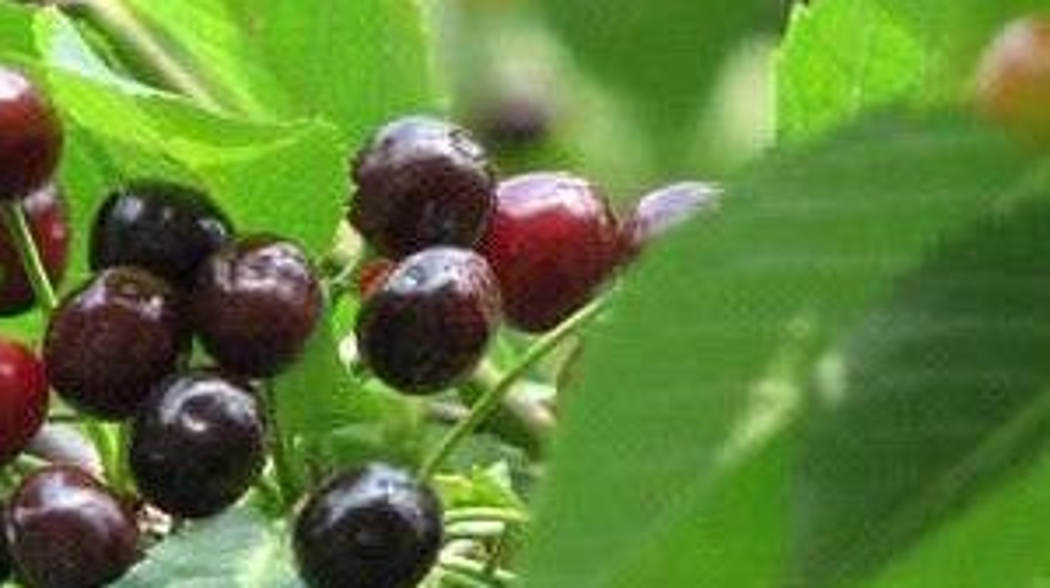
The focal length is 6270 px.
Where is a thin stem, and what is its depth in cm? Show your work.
Pixel: (509, 383)
Edges: (425, 467), (600, 302)
Span in the image = √((600 - 425)² + (467 - 302)²) = 241 px
True span ≈ 3.1 cm
Depth = focal length · true span / span in the image = 6270 · 3.1 / 241 = 80.7 cm
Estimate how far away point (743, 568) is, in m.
0.610
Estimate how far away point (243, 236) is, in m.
0.810
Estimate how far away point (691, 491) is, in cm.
60.0
